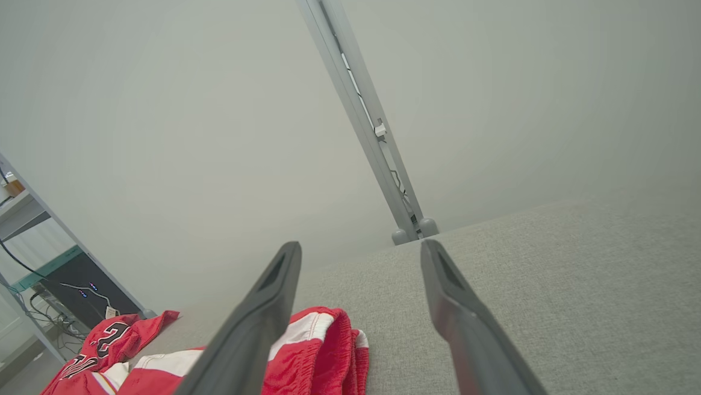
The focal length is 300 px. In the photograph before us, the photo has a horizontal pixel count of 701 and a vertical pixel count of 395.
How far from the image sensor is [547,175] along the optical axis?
0.631 meters

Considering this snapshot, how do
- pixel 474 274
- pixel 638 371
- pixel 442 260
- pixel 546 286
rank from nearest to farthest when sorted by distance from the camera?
pixel 442 260 < pixel 638 371 < pixel 546 286 < pixel 474 274

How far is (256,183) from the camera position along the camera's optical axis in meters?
0.758

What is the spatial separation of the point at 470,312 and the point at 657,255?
285 mm

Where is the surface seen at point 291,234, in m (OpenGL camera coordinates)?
(-0.157, -0.100, -0.810)

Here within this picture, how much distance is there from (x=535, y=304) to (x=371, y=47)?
0.523m

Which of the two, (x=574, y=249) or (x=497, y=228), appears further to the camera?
(x=497, y=228)

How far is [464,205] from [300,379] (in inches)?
23.03

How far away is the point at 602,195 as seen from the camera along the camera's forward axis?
0.347 metres

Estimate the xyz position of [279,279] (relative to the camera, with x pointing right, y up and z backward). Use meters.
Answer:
(-0.021, -0.024, -0.089)

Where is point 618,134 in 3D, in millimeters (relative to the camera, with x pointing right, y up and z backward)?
(529, 125, -565)

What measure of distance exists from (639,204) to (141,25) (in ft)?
2.964

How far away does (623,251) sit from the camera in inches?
10.19

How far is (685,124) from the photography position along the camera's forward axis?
0.533 meters

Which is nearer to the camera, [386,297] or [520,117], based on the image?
[386,297]

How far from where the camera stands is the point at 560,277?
262 millimetres

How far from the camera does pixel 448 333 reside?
78mm

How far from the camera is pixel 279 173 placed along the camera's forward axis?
0.736 meters

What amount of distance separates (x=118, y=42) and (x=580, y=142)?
1.011m

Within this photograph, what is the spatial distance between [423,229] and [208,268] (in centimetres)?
66.2

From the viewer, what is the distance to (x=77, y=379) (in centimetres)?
41.6

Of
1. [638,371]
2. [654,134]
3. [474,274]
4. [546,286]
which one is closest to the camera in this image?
[638,371]

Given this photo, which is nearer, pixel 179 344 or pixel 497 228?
pixel 497 228
